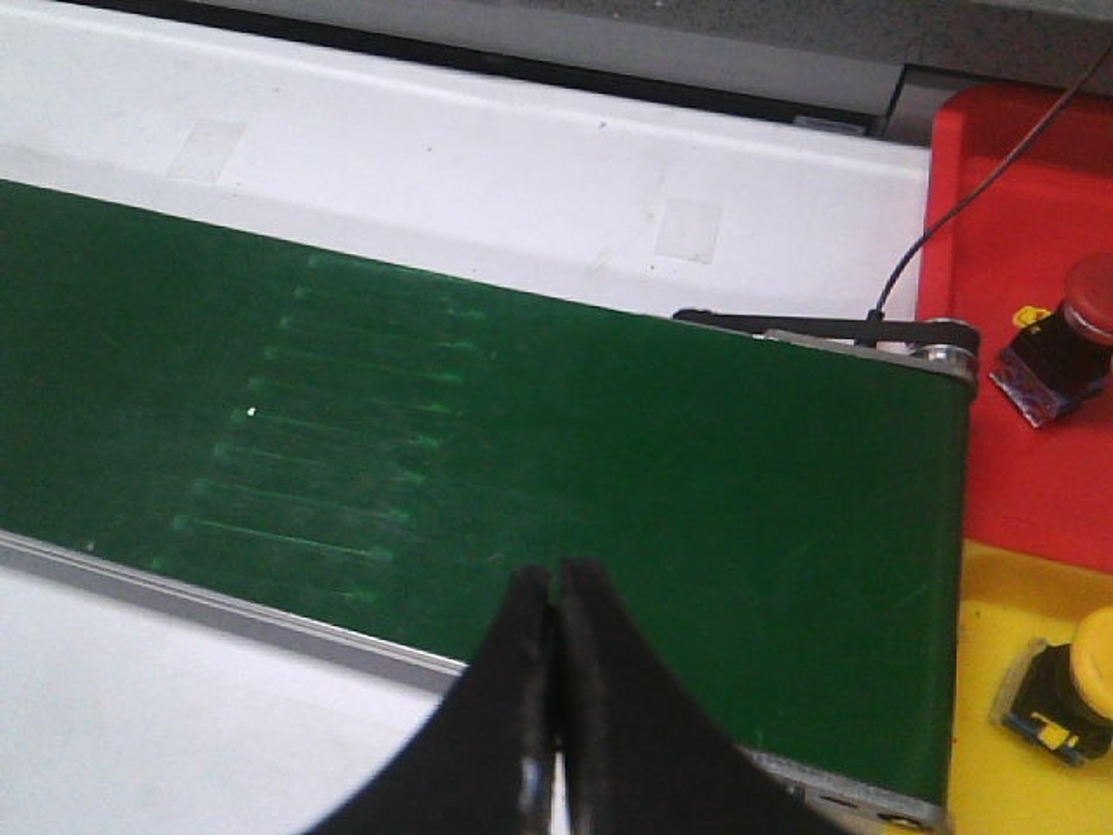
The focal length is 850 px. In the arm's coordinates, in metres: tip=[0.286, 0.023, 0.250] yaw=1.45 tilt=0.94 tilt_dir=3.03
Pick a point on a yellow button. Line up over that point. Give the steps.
Yellow button: pixel (1087, 668)
Spot straight below the gripper: (585, 809)
Offset right in the picture ≈ 0.154 m
Offset up in the picture ≈ 0.035 m
Picture right, in the arm's axes = (cos(yaw), sin(yaw)) = (cos(1.45), sin(1.45)) = (0.121, 0.993)
Picture up, in the arm's axes = (-sin(yaw), cos(yaw)) = (-0.993, 0.121)
Move = offset right * picture right + offset up * picture up = 0.154 * (0.121, 0.993) + 0.035 * (-0.993, 0.121) = (-0.016, 0.157) m
New position = tip + move = (0.286, 0.023) + (-0.016, 0.157) = (0.270, 0.180) m
Length of the move = sqrt((-0.016)^2 + 0.157^2) = 0.158 m
Already lined up (within 0.02 m)? 0.158 >= 0.02, so no
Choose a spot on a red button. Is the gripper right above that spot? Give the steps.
Red button: pixel (1087, 305)
Spot straight below the gripper: (585, 809)
Offset right in the picture ≈ 0.196 m
Offset up in the picture ≈ 0.168 m
Picture right, in the arm's axes = (cos(yaw), sin(yaw)) = (cos(1.45), sin(1.45)) = (0.121, 0.993)
Picture up, in the arm's axes = (-sin(yaw), cos(yaw)) = (-0.993, 0.121)
Move = offset right * picture right + offset up * picture up = 0.196 * (0.121, 0.993) + 0.168 * (-0.993, 0.121) = (-0.143, 0.215) m
New position = tip + move = (0.286, 0.023) + (-0.143, 0.215) = (0.143, 0.238) m
Length of the move = sqrt((-0.143)^2 + 0.215^2) = 0.258 m
Lined up (within 0.02 m)? 0.258 >= 0.02, so no
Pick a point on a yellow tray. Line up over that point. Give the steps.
Yellow tray: pixel (1026, 601)
Spot straight below the gripper: (585, 809)
Offset right in the picture ≈ 0.176 m
Offset up in the picture ≈ 0.080 m
Picture right, in the arm's axes = (cos(yaw), sin(yaw)) = (cos(1.45), sin(1.45)) = (0.121, 0.993)
Picture up, in the arm's axes = (-sin(yaw), cos(yaw)) = (-0.993, 0.121)
Move = offset right * picture right + offset up * picture up = 0.176 * (0.121, 0.993) + 0.080 * (-0.993, 0.121) = (-0.058, 0.184) m
New position = tip + move = (0.286, 0.023) + (-0.058, 0.184) = (0.228, 0.207) m
Length of the move = sqrt((-0.058)^2 + 0.184^2) = 0.193 m
Already lined up (within 0.02 m)? 0.193 >= 0.02, so no
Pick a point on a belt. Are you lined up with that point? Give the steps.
Belt: pixel (524, 400)
Spot straight below the gripper: (585, 809)
Offset right in the picture ≈ -0.019 m
Offset up in the picture ≈ 0.138 m
Picture right, in the arm's axes = (cos(yaw), sin(yaw)) = (cos(1.45), sin(1.45)) = (0.121, 0.993)
Picture up, in the arm's axes = (-sin(yaw), cos(yaw)) = (-0.993, 0.121)
Move = offset right * picture right + offset up * picture up = -0.019 * (0.121, 0.993) + 0.138 * (-0.993, 0.121) = (-0.139, -0.002) m
New position = tip + move = (0.286, 0.023) + (-0.139, -0.002) = (0.147, 0.021) m
Length of the move = sqrt((-0.139)^2 + (-0.002)^2) = 0.139 m
Lined up (within 0.02 m)? 0.139 >= 0.02, so no
